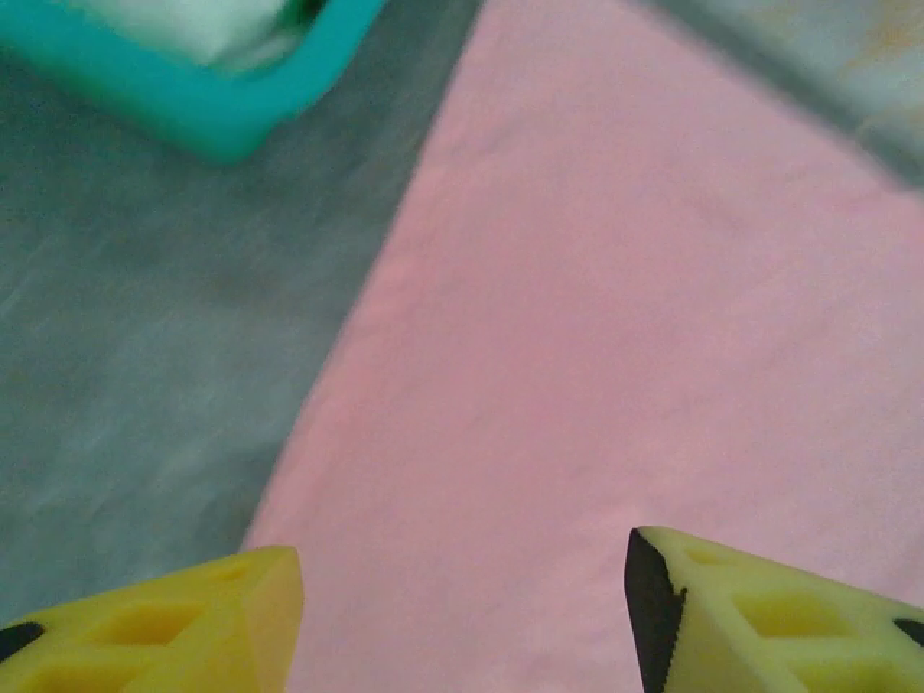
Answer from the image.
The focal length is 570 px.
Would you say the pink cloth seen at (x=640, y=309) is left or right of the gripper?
Right, I think.
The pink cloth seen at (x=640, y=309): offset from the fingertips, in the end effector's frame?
Move the gripper 9.7 cm to the right, 4.4 cm down and 22.1 cm forward.
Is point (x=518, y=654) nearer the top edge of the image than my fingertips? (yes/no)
No.
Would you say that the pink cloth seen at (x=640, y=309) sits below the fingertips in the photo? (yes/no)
No.
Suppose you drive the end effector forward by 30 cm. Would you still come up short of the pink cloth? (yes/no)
no
